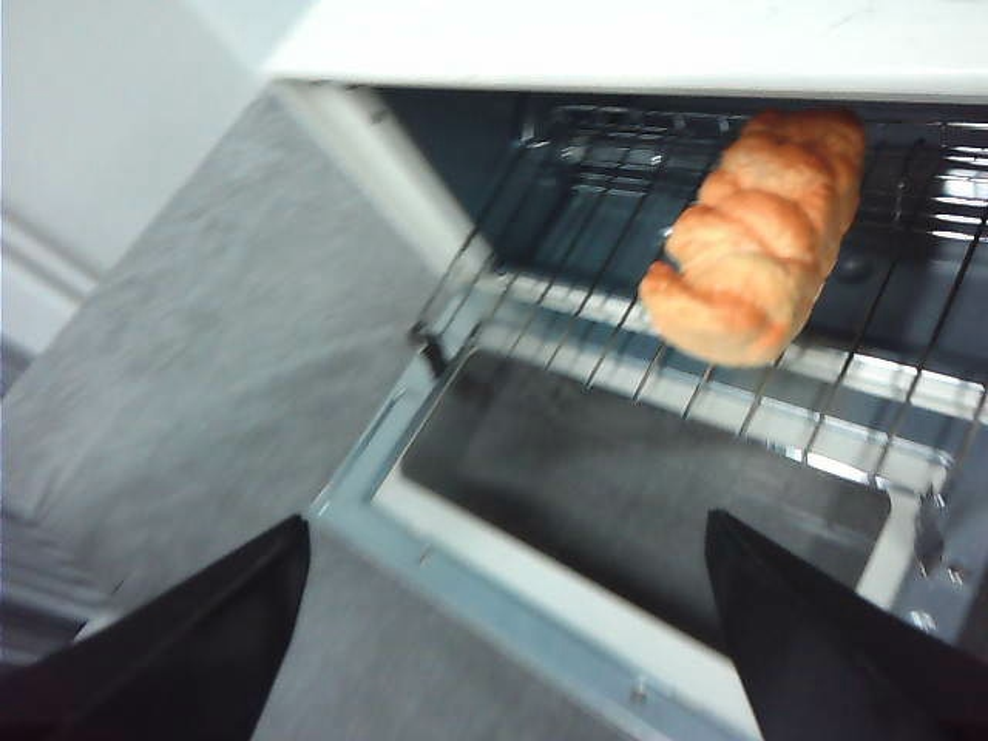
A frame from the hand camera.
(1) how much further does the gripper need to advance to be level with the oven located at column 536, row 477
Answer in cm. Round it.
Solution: 23 centimeters
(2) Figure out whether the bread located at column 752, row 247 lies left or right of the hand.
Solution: right
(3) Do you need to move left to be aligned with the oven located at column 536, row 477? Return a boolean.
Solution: false
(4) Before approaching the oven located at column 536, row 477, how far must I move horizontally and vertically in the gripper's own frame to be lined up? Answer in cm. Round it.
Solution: 2 centimeters right; 12 centimeters down
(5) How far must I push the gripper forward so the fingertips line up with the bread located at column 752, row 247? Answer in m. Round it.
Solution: 0.13 meters
